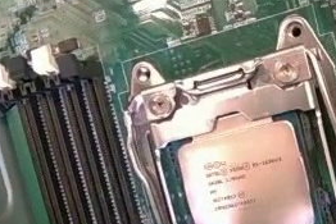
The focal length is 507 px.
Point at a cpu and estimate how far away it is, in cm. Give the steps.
Location: (241, 182)
Edges: (186, 197), (306, 171)
Span in pixels = √((306 - 186)² + (197 - 171)²) = 123 px
Real span ≈ 4.4 cm
Depth = focal length · real span / span in pixels = 507 · 4.4 / 123 = 18.1 cm
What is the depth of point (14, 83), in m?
0.19
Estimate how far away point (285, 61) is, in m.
0.17
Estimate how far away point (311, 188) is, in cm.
17.3
